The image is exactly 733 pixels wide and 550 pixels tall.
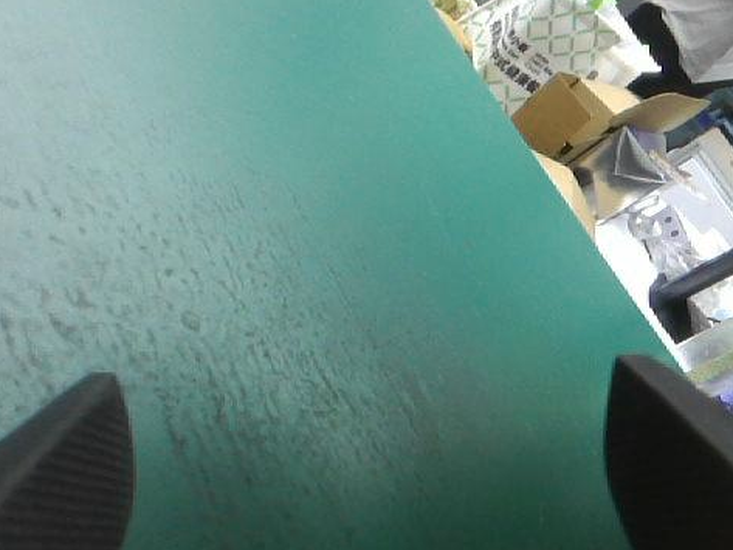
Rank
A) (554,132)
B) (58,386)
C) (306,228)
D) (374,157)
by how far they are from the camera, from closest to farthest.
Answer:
(58,386), (306,228), (374,157), (554,132)

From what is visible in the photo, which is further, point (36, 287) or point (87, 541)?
point (36, 287)

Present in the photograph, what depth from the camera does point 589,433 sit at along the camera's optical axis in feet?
1.858

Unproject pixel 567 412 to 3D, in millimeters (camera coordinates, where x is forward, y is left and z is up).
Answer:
(557, -143, -98)

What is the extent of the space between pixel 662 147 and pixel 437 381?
119.9 centimetres

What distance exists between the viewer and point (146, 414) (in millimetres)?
287

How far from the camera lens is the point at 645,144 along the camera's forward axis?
55.31 inches

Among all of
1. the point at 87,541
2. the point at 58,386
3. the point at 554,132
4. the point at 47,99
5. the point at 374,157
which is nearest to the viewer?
the point at 87,541

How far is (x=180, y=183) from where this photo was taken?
37.1cm

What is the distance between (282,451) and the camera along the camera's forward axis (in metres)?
0.329

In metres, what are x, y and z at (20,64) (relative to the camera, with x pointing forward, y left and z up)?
(0.332, 0.152, 0.093)

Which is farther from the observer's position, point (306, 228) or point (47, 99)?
point (306, 228)

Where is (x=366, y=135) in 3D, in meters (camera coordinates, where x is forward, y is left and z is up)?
(0.560, 0.000, 0.103)

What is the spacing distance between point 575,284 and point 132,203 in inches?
19.44

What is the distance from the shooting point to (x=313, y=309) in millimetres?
397

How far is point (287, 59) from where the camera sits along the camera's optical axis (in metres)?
0.531

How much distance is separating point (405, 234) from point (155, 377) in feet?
0.838

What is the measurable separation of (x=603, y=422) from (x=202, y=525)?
1.297 ft

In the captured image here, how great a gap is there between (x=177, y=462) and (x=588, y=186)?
3.970 ft

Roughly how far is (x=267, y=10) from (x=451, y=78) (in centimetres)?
29.6

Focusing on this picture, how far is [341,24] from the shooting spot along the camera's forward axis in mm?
644

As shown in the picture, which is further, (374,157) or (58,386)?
(374,157)

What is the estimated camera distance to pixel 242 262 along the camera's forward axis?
374 millimetres
